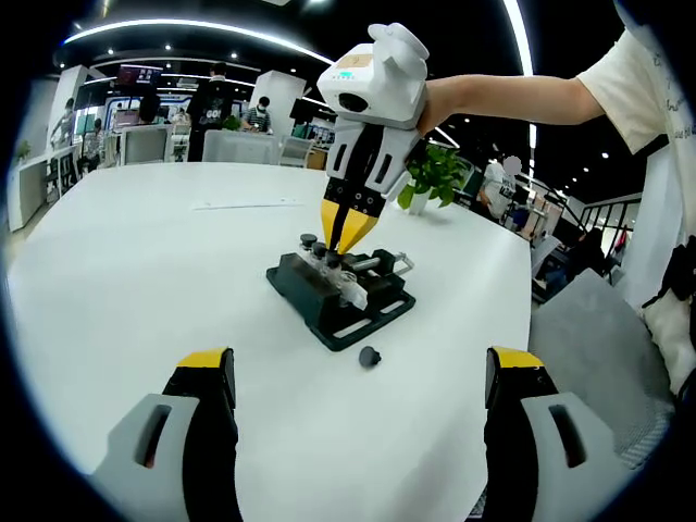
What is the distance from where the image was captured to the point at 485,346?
0.824 ft

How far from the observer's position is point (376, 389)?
16.8 centimetres

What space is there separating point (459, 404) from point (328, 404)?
122 mm

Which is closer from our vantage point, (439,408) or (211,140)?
(439,408)

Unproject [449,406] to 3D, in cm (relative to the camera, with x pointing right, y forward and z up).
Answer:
(8.6, 16.2, -14.1)

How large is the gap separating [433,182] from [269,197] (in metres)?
0.545

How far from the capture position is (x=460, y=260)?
0.528 m

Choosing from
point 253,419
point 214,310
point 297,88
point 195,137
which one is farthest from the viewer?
point 297,88

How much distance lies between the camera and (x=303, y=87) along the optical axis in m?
4.037

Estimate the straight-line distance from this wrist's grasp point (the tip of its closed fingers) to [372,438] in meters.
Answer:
0.078

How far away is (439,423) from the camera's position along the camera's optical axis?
144mm

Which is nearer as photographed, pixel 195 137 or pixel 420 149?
pixel 420 149

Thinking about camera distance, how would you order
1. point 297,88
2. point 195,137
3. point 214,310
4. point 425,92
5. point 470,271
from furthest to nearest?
1. point 297,88
2. point 195,137
3. point 470,271
4. point 214,310
5. point 425,92

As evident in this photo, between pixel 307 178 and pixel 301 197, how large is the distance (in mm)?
321

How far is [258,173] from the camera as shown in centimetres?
78.4

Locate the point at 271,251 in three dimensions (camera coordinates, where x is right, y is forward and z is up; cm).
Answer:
(-12.5, 32.5, 0.0)

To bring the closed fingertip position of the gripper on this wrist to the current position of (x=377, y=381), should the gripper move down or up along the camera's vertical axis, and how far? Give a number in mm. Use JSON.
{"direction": "down", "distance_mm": 54}

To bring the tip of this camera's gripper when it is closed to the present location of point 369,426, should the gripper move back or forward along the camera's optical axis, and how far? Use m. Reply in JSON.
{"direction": "forward", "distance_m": 0.019}

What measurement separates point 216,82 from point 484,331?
8.291 feet

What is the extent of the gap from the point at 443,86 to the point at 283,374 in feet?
0.961

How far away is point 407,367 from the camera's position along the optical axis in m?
0.200

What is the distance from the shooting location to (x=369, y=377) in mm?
179

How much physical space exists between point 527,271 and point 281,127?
16.047 ft

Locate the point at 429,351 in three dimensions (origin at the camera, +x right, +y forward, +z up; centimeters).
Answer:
(8.0, 22.6, -10.9)

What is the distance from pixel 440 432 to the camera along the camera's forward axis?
0.136 metres

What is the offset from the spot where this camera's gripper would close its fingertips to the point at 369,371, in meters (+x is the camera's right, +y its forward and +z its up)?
(0.008, 0.070, -0.048)

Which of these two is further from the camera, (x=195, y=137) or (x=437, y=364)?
(x=195, y=137)
